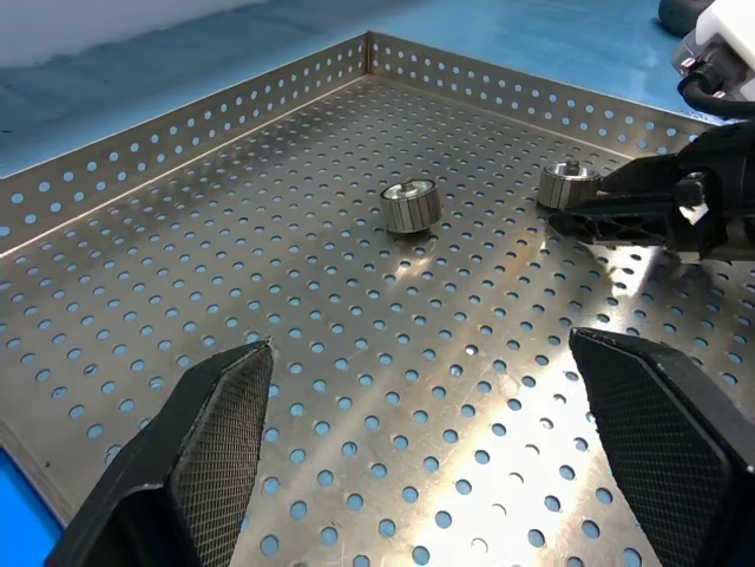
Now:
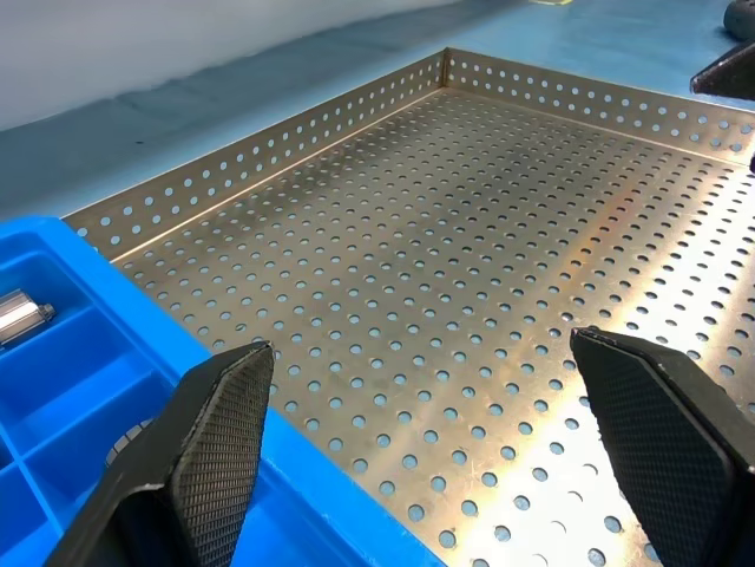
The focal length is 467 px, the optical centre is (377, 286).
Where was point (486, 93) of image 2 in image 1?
[412, 83]
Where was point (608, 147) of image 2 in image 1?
[535, 145]
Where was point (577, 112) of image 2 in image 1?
[504, 107]
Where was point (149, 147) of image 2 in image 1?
[21, 134]
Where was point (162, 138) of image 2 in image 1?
[39, 125]
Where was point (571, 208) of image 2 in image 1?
[499, 206]
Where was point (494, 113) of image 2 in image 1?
[420, 105]
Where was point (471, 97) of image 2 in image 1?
[396, 86]
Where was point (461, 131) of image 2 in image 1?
[384, 124]
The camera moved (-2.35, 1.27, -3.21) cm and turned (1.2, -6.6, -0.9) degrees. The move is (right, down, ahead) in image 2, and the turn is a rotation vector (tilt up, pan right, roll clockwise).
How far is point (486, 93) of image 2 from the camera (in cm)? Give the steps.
Match in image 1: (412, 83)
Lens distortion: small
Without the rotation = (412, 83) rotated by (-1.2, 6.6, 0.9) degrees = (469, 92)
Disparity in x = 469 − 486 = -17 px
Pixels from centre = 469 − 377 = 92 px
Depth = (focal length × move right − pixels from centre × move ahead) / disparity = (467 × (-2.35) − 92 × (-3.21)) / (-17) = (-1097.45 − (-295.32)) / (-17) = -802.13 / (-17) = 47.2 cm
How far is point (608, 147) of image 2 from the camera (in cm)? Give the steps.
Match in image 1: (535, 145)
Lens distortion: small
Without the rotation = (535, 145) rotated by (-1.2, 6.6, 0.9) degrees = (599, 152)
Disparity in x = 599 − 608 = -9 px, too small to triangulate
Estimated depth ≈ 38.8 cm
